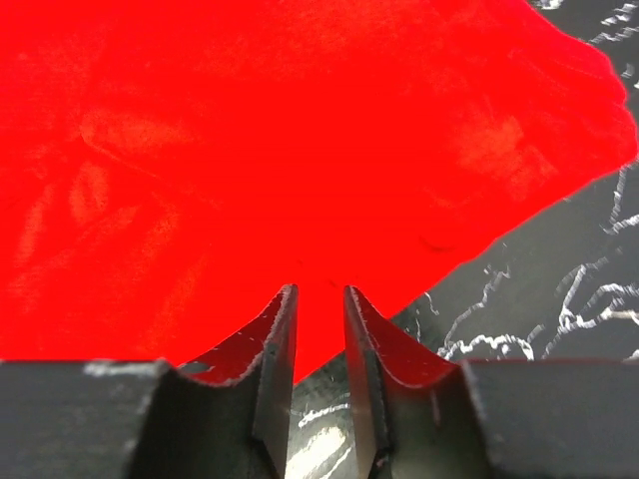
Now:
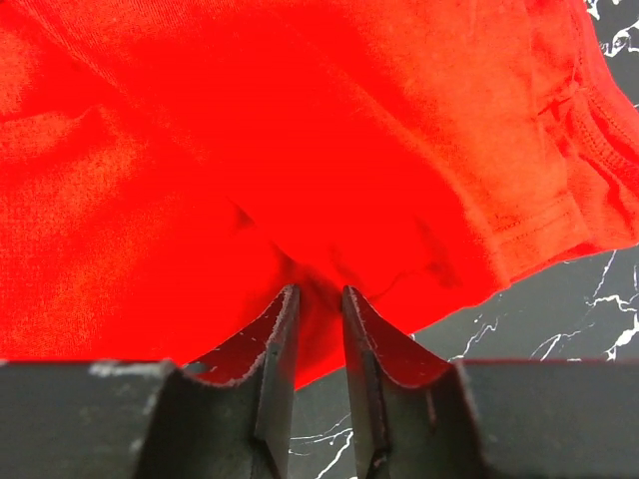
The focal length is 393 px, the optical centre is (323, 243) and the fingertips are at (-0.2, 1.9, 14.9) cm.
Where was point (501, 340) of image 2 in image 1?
[519, 282]
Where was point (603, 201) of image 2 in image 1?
[569, 137]
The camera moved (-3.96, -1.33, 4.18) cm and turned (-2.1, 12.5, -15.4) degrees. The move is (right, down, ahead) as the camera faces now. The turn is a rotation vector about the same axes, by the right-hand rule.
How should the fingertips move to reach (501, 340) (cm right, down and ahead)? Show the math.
Match in image 1: (519, 282)
Lens distortion: small
With the camera's turn undone = (519, 282) rotated by (2.1, -12.5, 15.4) degrees = (408, 301)
Parallax in x = 408 − 501 = -93 px
Pixels from centre = 408 − 323 = 85 px
Depth = (focal length × move right − pixels from centre × move ahead) ÷ parallax = (393 × (-3.96) − 85 × 4.18) ÷ (-93) = (-1556.28 − 355.3) ÷ (-93) = -1911.58 ÷ (-93) = 20.6 cm
Right of the camera = (x − centre x) × depth ÷ focal length = (501 − 323) × 20.6 ÷ 393 = 9.3 cm
Down from the camera = (y − centre y) × depth ÷ focal length = (340 − 243) × 20.6 ÷ 393 = 5.1 cm
Offset = (right, down, depth) − fingertips = (9.3, 5.1, 20.6) − (-0.2, 1.9, 14.9) = (9.5, 3.2, 5.7) cm
Would closing now pinch that exact spot? no
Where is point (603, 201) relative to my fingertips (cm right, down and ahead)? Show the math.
Match in image 1: (569, 137)
Lens distortion: small
With the camera's turn undone = (569, 137) rotated by (2.1, -12.5, 15.4) degrees = (483, 186)
Parallax in x = 483 − 603 = -120 px
Pixels from centre = 483 − 323 = 160 px
Depth = (focal length × move right − pixels from centre × move ahead) ÷ parallax = (393 × (-3.96) − 160 × 4.18) ÷ (-120) = (-1556.28 − 668.8) ÷ (-120) = -2225.08 ÷ (-120) = 18.5 cm
Right of the camera ≈ 13.4 cm
Down from the camera ≈ -2.1 cm
Offset = (right, down, depth) − fingertips = (13.4, -2.1, 18.5) − (-0.2, 1.9, 14.9) = (13.6, -4.0, 3.6) cm
Would closing now pinch that exact spot? no
